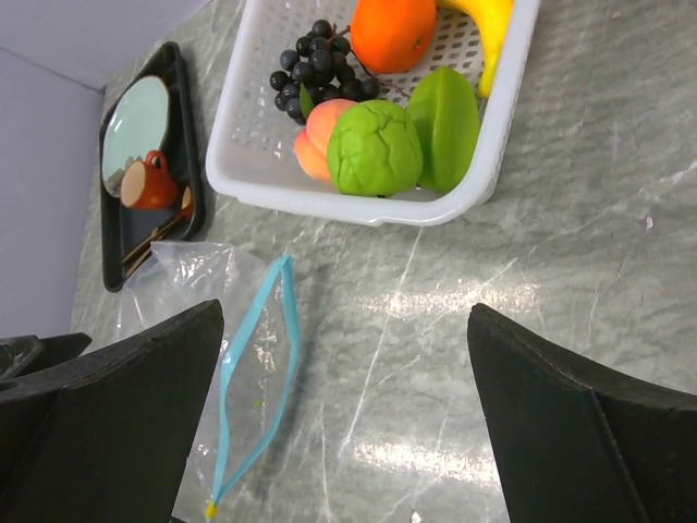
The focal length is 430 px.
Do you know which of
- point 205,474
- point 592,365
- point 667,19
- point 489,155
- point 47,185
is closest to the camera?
point 592,365

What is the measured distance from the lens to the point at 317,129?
34.2 cm

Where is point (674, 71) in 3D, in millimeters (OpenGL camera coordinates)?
(203, 120, -271)

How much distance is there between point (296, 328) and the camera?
15.87 inches

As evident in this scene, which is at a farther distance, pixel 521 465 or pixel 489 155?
pixel 489 155

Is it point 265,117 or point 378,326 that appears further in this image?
point 265,117

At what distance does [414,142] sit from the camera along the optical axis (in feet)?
0.943

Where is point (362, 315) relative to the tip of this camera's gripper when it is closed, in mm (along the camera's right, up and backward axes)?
(10, -31, -232)

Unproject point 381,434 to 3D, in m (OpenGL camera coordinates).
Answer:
(0.020, -0.143, -0.350)

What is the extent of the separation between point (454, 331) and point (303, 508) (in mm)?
216

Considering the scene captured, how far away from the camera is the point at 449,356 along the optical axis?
0.328m

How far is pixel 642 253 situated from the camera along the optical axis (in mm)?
265

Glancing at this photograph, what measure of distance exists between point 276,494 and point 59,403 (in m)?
0.390

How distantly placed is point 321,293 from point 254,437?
0.165m

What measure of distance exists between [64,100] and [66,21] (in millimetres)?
167

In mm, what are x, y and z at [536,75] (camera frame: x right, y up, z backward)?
(137, 140, -324)

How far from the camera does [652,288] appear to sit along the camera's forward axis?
259mm

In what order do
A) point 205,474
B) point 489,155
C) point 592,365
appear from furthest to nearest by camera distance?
point 205,474 > point 489,155 > point 592,365

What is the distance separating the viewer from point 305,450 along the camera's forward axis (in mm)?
393

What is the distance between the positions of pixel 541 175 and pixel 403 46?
15.0 centimetres

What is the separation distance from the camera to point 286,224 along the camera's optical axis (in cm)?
45.9

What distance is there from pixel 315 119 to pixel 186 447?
0.279m

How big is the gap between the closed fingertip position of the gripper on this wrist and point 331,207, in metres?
0.142

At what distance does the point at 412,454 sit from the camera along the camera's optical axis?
0.331 metres

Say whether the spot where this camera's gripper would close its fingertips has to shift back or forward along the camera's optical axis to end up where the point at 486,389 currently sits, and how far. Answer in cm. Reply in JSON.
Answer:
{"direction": "back", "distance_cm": 2.2}

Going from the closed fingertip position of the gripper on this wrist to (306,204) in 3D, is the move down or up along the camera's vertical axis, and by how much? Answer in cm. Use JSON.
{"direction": "up", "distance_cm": 5.6}
